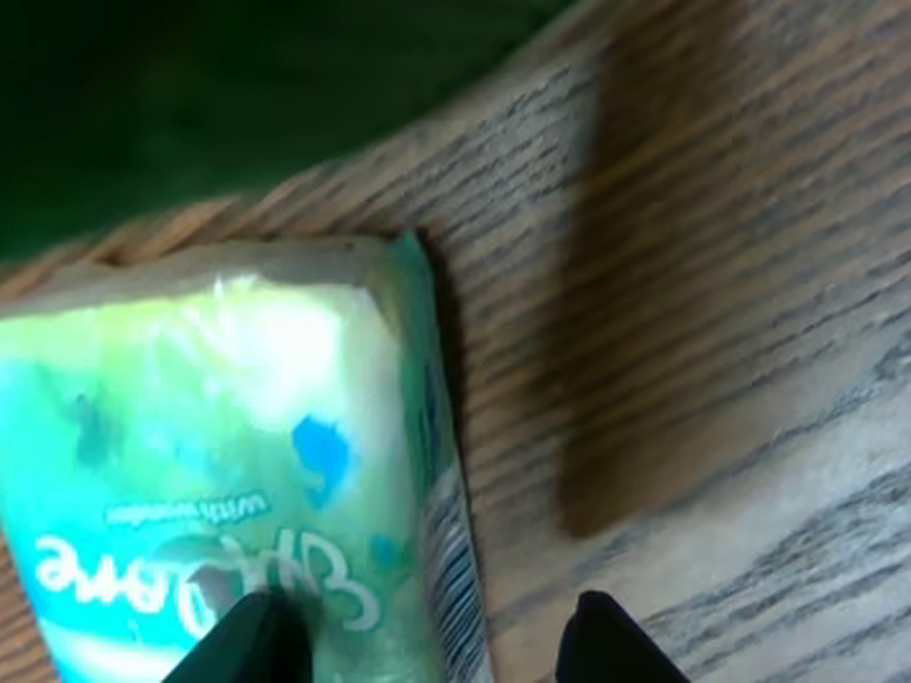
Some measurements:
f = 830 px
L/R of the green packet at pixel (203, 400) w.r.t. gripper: left
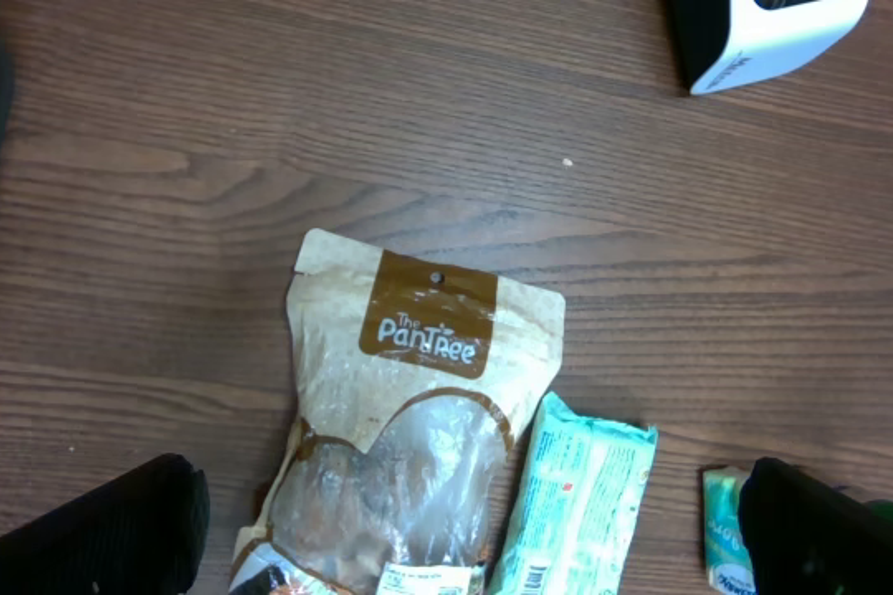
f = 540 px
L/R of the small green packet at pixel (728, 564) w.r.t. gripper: right
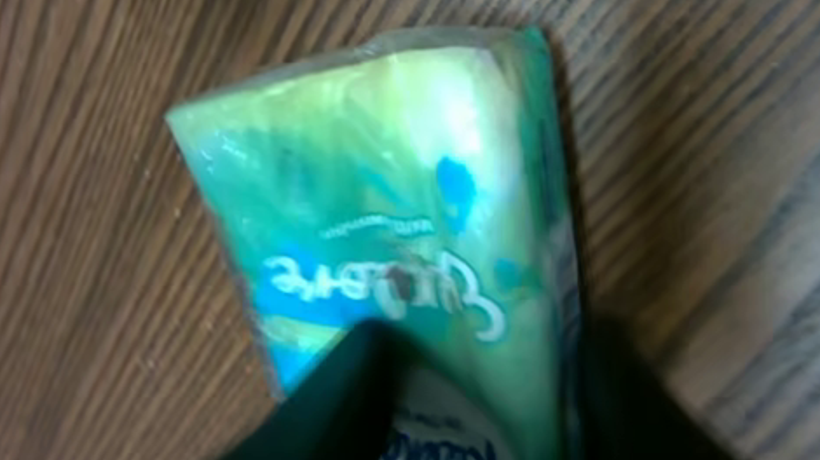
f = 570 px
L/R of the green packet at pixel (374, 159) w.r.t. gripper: left
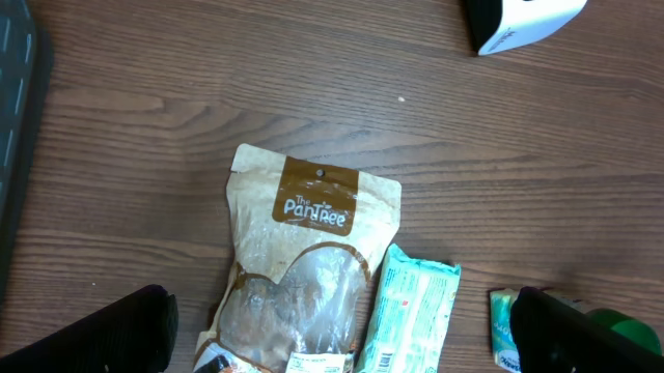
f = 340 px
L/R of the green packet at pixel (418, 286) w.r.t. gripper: right
